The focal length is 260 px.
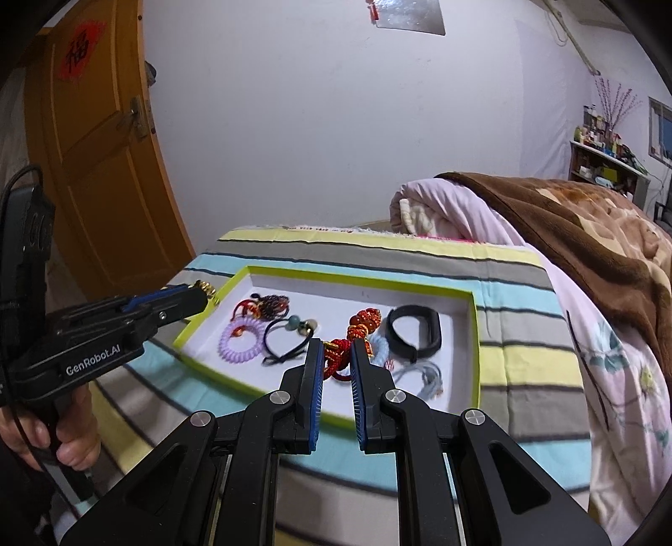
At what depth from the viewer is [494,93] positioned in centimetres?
98.6

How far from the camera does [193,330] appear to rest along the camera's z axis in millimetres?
252

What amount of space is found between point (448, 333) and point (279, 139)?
1.18 metres

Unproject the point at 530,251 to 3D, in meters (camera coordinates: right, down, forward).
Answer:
(0.316, -0.050, 0.328)

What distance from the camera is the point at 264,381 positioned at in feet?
0.73

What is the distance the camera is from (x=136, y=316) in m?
0.11

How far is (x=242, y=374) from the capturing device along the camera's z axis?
23.0cm

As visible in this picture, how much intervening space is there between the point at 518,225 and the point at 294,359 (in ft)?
1.73

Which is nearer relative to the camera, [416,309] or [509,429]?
[509,429]

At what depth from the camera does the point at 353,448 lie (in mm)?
166

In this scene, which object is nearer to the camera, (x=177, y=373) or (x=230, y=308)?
(x=177, y=373)

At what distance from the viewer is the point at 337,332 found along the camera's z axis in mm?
263

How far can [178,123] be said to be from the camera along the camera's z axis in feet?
3.04

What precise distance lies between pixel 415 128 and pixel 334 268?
1.17 meters

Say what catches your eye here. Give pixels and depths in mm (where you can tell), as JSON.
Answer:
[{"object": "red knotted charm", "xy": [357, 332]}, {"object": "green-rimmed tray", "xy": [475, 336], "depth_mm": 200}, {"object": "striped cloth", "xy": [525, 336], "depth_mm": 212}]

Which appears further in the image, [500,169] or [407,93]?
[500,169]

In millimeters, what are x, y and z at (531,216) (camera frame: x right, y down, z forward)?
(446, -147, 446)

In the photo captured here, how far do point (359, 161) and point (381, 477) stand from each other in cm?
130.4
